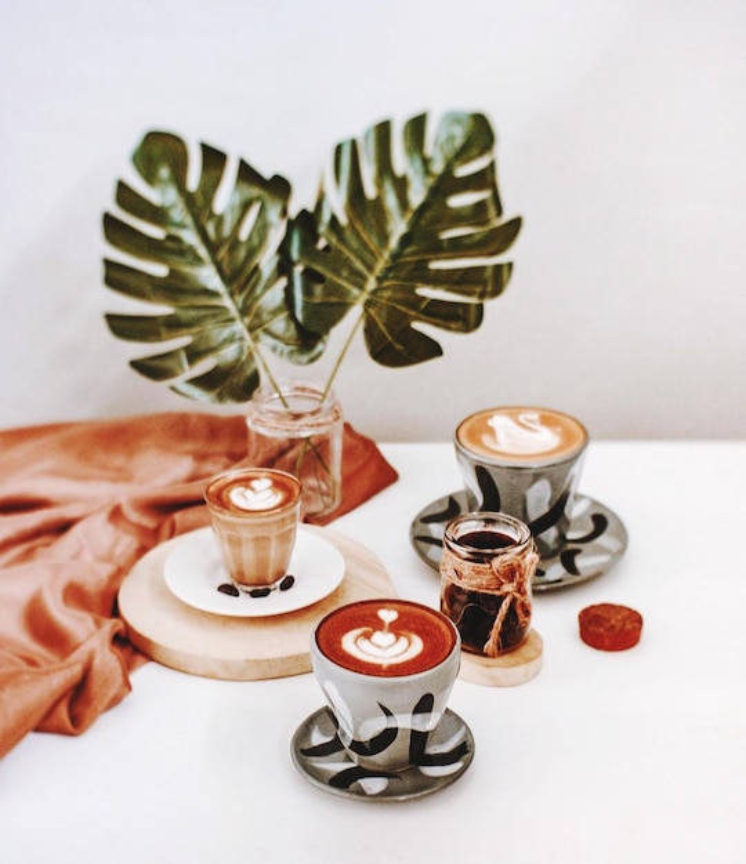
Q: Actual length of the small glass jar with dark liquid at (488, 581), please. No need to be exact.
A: Roughly 9 cm at its longest.
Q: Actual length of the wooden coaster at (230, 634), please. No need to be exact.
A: Roughly 18 cm at its longest.
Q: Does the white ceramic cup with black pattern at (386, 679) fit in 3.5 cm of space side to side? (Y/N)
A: N
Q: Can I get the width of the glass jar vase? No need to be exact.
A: 8 cm
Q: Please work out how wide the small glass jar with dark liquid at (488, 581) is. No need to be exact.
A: That'd be about 6 cm.
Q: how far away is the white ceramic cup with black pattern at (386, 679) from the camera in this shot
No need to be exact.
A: Close to 100 cm.
